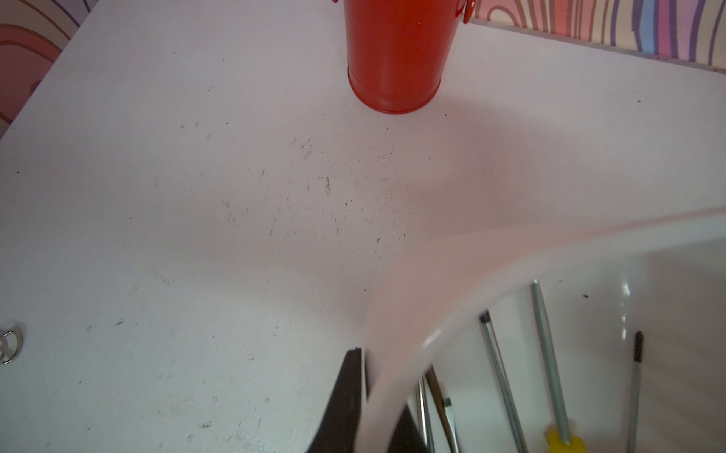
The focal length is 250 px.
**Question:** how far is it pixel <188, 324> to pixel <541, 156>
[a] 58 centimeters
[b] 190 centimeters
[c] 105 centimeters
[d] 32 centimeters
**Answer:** [d] 32 centimeters

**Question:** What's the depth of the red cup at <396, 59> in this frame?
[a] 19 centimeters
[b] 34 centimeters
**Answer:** [a] 19 centimeters

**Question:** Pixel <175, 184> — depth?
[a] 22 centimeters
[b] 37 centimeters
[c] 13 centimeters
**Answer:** [a] 22 centimeters

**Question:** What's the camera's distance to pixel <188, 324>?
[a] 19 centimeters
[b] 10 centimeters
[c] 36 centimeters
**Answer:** [a] 19 centimeters

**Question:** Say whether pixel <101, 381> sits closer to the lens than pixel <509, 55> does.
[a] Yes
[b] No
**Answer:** [a] Yes

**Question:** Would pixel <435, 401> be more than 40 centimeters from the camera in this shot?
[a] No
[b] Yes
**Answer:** [a] No

